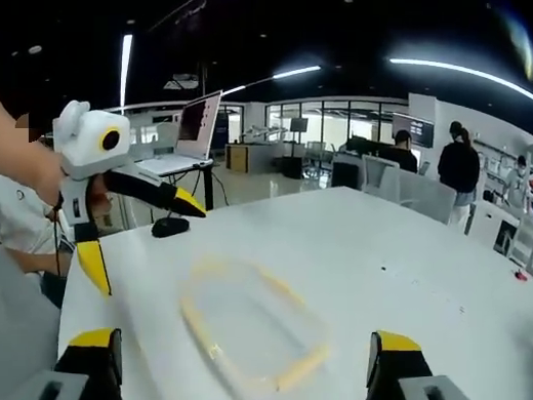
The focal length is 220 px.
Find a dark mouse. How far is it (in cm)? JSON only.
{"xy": [168, 227], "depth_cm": 52.6}
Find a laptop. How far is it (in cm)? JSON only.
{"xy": [186, 141], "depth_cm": 79.1}
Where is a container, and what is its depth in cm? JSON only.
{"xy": [251, 320], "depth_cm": 28.5}
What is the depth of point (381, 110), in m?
4.105
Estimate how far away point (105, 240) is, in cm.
50.0
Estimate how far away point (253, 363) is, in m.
0.220
